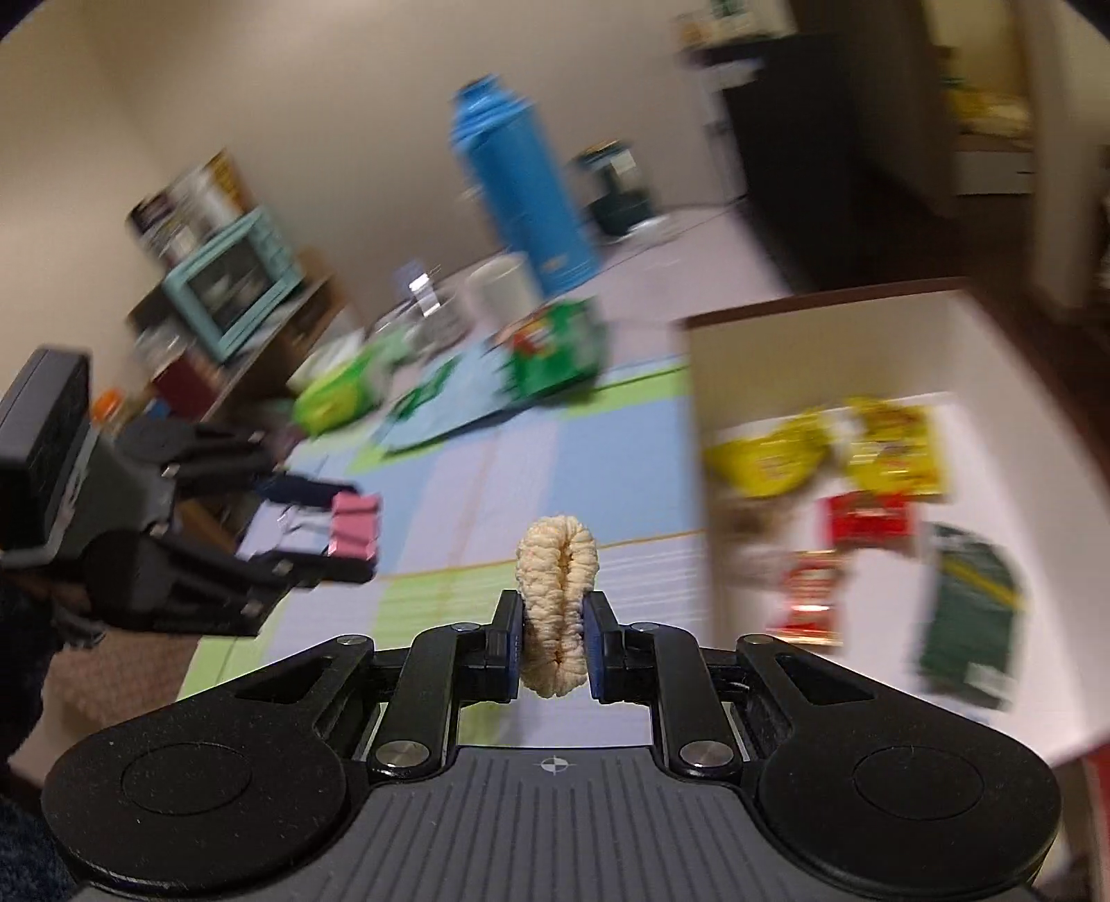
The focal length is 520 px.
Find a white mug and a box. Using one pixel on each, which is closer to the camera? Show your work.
White mug: pixel (503, 283), depth ~ 68.4 cm
Box: pixel (796, 352), depth ~ 36.9 cm
Comparison: 36.9 < 68.4
Closer to the camera: box
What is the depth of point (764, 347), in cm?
37.1
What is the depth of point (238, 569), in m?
0.191
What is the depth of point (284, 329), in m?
1.272
